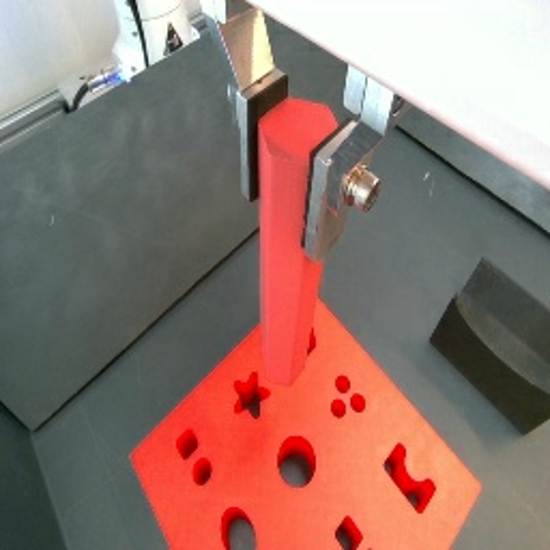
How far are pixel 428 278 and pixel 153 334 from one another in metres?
0.371

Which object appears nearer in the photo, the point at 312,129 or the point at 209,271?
the point at 312,129

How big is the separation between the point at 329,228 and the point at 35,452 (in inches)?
15.86

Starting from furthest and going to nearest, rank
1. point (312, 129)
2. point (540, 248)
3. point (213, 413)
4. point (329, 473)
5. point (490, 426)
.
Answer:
1. point (540, 248)
2. point (490, 426)
3. point (213, 413)
4. point (329, 473)
5. point (312, 129)

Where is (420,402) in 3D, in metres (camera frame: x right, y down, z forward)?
(0.172, 0.107, 0.380)

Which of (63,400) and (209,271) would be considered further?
(209,271)

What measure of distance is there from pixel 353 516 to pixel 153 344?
27.4 cm

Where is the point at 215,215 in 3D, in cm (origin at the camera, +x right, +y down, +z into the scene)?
(-7.3, -6.4, 46.7)

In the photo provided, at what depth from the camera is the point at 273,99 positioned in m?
0.138

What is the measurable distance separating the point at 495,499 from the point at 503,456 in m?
0.037

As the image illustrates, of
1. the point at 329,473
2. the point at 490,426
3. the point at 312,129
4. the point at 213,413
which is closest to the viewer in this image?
the point at 312,129

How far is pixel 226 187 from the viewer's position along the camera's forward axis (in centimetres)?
47.2

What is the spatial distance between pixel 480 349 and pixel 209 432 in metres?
0.289

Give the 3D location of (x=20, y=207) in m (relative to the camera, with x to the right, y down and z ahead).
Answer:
(-0.264, -0.056, 0.355)

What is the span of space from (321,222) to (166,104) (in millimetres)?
367

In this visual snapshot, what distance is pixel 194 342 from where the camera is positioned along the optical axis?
42.5 centimetres

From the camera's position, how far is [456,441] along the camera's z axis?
36.0cm

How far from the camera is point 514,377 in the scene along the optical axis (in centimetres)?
33.6

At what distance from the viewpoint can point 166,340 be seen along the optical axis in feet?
1.405

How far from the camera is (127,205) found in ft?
1.345

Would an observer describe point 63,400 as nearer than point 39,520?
No

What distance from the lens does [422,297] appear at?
44.2cm

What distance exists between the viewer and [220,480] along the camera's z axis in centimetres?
30.5
